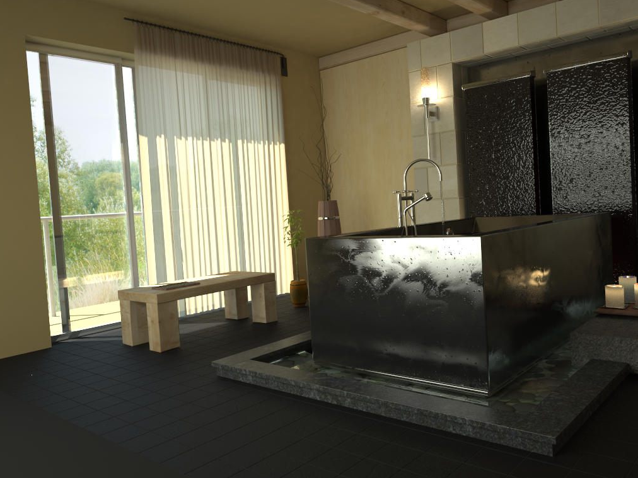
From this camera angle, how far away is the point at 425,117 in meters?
5.14

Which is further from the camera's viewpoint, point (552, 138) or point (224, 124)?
point (224, 124)

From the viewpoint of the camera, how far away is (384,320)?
285cm

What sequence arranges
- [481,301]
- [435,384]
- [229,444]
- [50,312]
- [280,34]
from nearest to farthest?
[229,444], [481,301], [435,384], [50,312], [280,34]

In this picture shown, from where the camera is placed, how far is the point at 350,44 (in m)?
6.05

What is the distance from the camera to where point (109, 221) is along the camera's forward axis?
473 cm

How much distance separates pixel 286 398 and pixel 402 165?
3.64 metres

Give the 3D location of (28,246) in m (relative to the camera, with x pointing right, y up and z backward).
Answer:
(-2.12, -0.05, -4.08)

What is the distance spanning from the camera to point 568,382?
8.11 ft

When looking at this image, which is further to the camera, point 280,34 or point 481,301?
point 280,34

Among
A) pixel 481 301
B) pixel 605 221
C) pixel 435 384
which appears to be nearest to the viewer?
pixel 481 301

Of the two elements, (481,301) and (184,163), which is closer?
(481,301)

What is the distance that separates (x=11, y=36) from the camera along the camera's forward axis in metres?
3.99

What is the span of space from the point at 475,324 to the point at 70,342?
10.5 feet

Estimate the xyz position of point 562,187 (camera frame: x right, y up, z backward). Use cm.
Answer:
(198, 42, -454)

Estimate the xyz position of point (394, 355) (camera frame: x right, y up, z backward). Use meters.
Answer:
(0.38, -0.59, -2.83)

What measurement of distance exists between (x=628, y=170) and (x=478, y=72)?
1.67 meters

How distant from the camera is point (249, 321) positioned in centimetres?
469

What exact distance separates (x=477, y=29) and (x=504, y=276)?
3.04 m

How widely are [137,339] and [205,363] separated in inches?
34.5

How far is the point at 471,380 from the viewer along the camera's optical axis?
2563mm

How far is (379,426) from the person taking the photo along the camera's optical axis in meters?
2.32

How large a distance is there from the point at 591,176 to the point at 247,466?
3605mm
